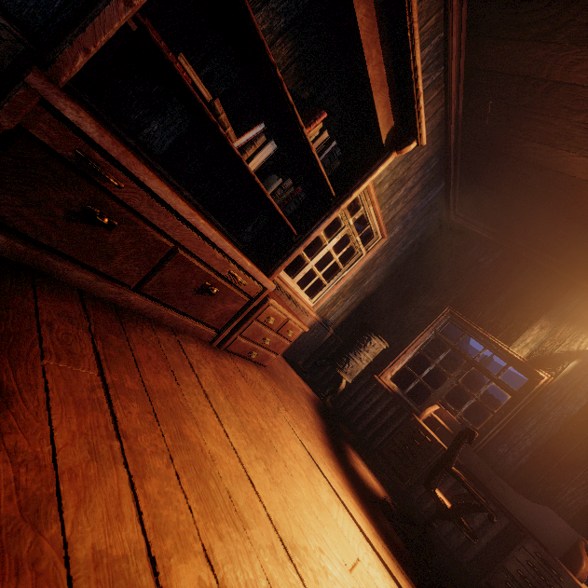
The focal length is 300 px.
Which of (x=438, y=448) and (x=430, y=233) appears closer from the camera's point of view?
(x=438, y=448)

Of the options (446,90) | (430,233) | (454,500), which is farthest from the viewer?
(430,233)

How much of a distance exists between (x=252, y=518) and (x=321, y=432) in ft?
6.55

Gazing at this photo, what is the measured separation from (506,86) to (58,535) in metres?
4.61

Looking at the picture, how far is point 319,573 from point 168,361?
140cm

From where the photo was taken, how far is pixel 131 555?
88cm

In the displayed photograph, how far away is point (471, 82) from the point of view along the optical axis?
3.37 m

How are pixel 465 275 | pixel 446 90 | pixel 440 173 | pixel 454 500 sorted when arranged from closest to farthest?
pixel 454 500 → pixel 446 90 → pixel 440 173 → pixel 465 275

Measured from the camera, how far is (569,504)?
3408 mm

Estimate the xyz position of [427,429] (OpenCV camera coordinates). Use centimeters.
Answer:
(163, 165, 363)

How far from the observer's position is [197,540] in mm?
1083

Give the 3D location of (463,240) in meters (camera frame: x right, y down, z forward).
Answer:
(2.94, -0.92, 5.18)

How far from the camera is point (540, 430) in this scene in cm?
377

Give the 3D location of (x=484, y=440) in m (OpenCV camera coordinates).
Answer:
(2.49, 1.92, 3.90)

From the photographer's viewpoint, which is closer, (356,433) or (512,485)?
(512,485)

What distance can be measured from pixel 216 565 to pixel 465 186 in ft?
17.8

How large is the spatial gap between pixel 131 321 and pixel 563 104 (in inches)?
166

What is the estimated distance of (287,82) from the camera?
7.82 feet

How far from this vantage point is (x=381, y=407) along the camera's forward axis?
4610mm

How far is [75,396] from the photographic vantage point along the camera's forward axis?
1160 millimetres

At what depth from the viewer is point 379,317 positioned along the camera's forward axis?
5.25m

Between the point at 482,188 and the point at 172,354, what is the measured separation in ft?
15.8

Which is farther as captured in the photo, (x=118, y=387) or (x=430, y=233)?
(x=430, y=233)
